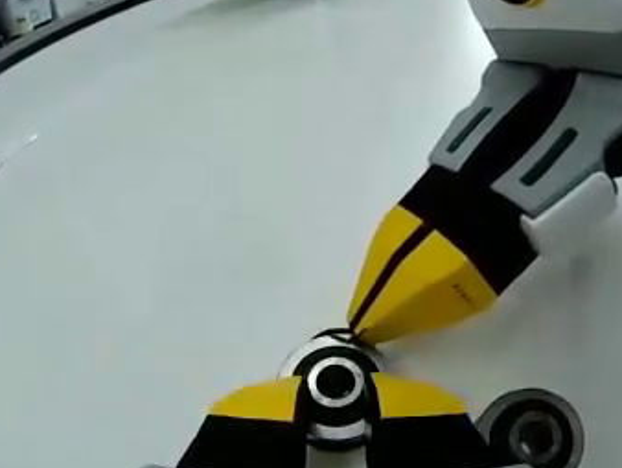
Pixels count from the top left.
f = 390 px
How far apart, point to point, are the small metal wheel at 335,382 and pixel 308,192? 127 mm
